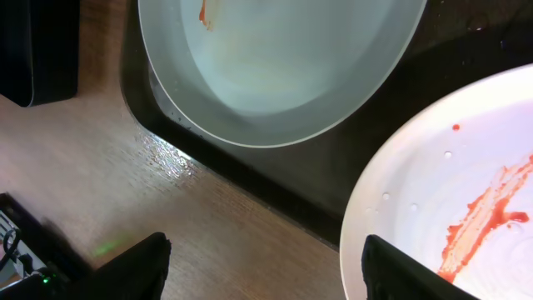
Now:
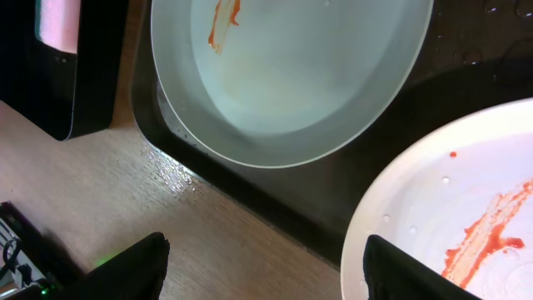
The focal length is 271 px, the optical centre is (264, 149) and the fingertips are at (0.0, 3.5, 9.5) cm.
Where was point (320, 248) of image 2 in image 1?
[318, 229]
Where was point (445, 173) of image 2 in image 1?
[447, 147]
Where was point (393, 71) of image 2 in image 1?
[392, 41]
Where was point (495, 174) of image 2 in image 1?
[499, 147]
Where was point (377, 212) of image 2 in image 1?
[377, 189]
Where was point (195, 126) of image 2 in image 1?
[189, 108]
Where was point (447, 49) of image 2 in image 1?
[450, 15]
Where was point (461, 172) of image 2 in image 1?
[464, 146]
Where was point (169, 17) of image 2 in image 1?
out of view
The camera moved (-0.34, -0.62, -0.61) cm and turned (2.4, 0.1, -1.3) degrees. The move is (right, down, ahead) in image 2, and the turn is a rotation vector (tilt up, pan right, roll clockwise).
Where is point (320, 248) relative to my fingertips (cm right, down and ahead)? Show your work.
Match in image 1: (318, 229)
Lens distortion: small
Without the rotation = (318, 229) rotated by (-2.4, -0.1, 1.3) degrees = (316, 243)
Disparity in y = 243 - 248 = -5 px, too small to triangulate
Estimated depth: about 19.0 cm
Right of the camera = (x - centre x) * depth / focal length = (320 - 264) * 19.0 / 271 = 3.9 cm
Down from the camera = (y - centre y) * depth / focal length = (248 - 149) * 19.0 / 271 = 6.9 cm
Offset = (right, down, depth) - fingertips = (3.9, 6.9, 19.0) - (0.0, 3.5, 9.5) = (3.9, 3.4, 9.5) cm
Would closing now pinch that exact spot? no
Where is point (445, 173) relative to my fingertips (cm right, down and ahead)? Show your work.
Match in image 1: (447, 147)
Lens distortion: small
Without the rotation = (447, 147) rotated by (-2.4, -0.1, 1.3) degrees = (446, 162)
Disparity in y = 162 - 173 = -11 px
Pixels from centre = 162 - 149 = 13 px
Depth = (focal length * move down - pixels from centre * move ahead) / disparity = (271 * (-0.62) - 13 * (-0.61)) / (-11) = (-168.02 - (-7.93)) / (-11) = -160.09 / (-11) = 14.6 cm
Right of the camera = (x - centre x) * depth / focal length = (445 - 264) * 14.6 / 271 = 9.8 cm
Down from the camera = (y - centre y) * depth / focal length = (173 - 149) * 14.6 / 271 = 1.3 cm
Offset = (right, down, depth) - fingertips = (9.8, 1.3, 14.6) - (0.0, 3.5, 9.5) = (9.8, -2.2, 5.1) cm
Would closing now pinch that exact spot? no
